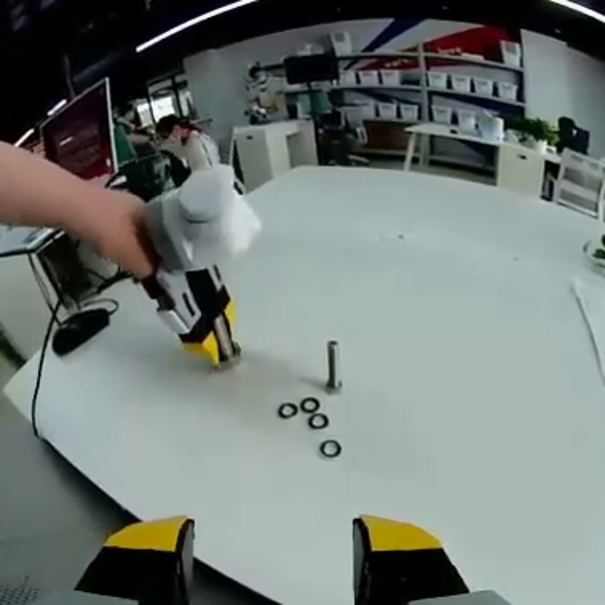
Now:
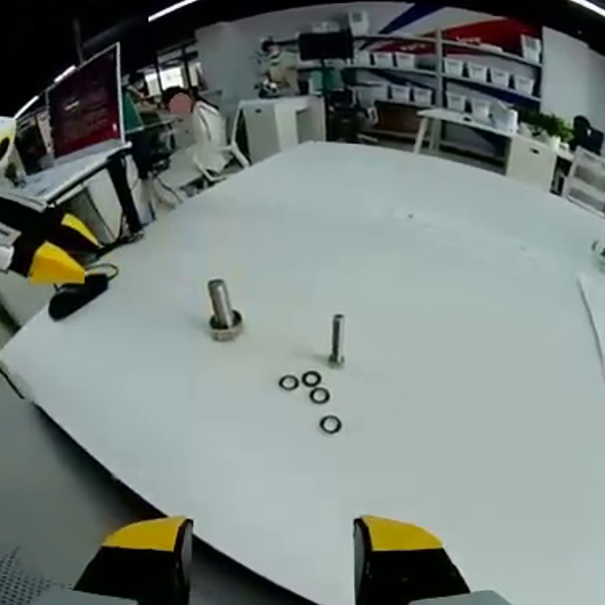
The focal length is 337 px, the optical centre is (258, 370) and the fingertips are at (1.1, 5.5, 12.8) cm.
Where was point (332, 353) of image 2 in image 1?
[329, 379]
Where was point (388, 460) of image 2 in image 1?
[387, 479]
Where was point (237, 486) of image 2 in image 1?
[239, 512]
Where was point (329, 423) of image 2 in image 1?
[328, 447]
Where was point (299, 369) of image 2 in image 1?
[297, 396]
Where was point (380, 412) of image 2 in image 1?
[378, 431]
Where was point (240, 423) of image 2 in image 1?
[241, 452]
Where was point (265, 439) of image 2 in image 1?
[266, 466]
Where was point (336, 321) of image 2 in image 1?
[330, 348]
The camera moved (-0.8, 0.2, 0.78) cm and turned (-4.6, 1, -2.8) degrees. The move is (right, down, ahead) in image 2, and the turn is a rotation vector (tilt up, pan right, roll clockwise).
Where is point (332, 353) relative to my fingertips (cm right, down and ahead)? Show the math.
Match in image 1: (329, 379)
Lens distortion: small
With the camera's turn undone = (329, 379) rotated by (4.6, -1, 2.8) degrees = (323, 355)
Parallax in x = 323 − 332 = -9 px, too small to triangulate
Depth ≈ 31.6 cm
Right of the camera ≈ 7.1 cm
Down from the camera ≈ -1.6 cm
Offset = (right, down, depth) − fingertips = (7.1, -1.6, 31.6) − (1.1, 5.5, 12.8) = (6.0, -7.1, 18.8) cm
Would the fingertips close on that exact spot? no
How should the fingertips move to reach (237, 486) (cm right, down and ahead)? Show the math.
Match in image 1: (239, 512)
Lens distortion: small
With the camera's turn undone = (239, 512) rotated by (4.6, -1, 2.8) degrees = (228, 480)
Parallax in x = 228 − 237 = -9 px, too small to triangulate
Depth ≈ 26.0 cm
Right of the camera ≈ -1.7 cm
Down from the camera ≈ 9.3 cm
Offset = (right, down, depth) − fingertips = (-1.7, 9.3, 26.0) − (1.1, 5.5, 12.8) = (-2.8, 3.8, 13.2) cm
Would the fingertips close on that exact spot? no
